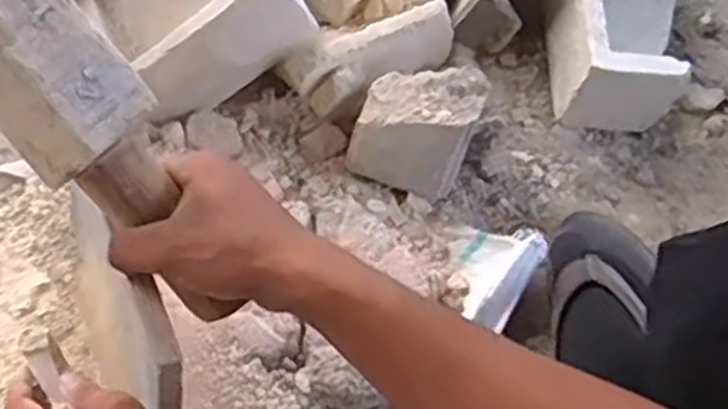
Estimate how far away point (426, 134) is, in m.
0.78
